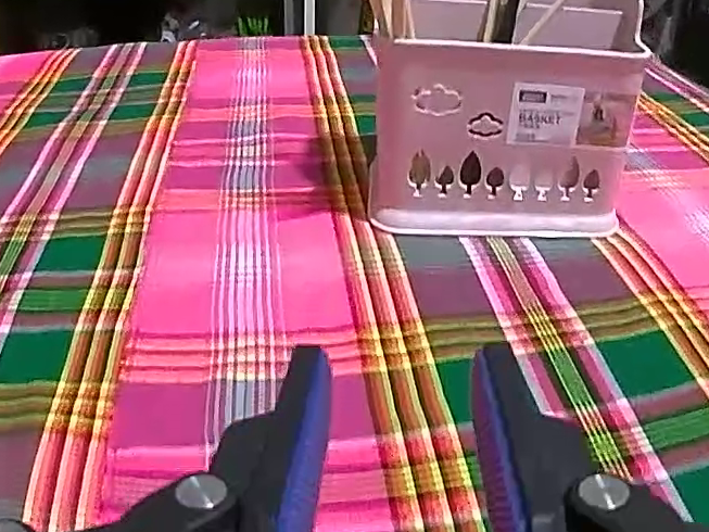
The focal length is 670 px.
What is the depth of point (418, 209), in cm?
36.7
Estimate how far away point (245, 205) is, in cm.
38.2
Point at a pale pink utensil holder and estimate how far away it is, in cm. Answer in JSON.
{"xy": [494, 138], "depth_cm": 34.6}
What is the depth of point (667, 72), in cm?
66.0
